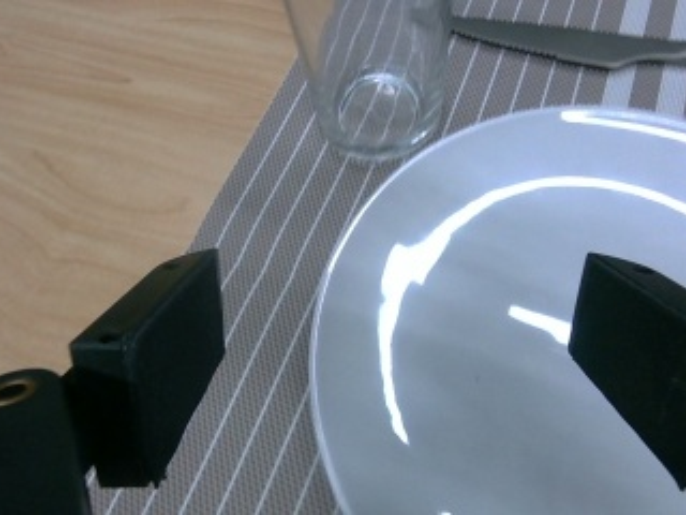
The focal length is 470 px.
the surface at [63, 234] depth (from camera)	222mm
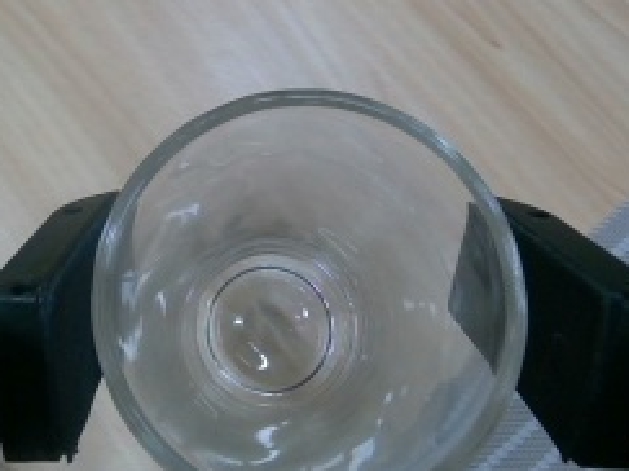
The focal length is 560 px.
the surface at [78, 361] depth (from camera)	78mm
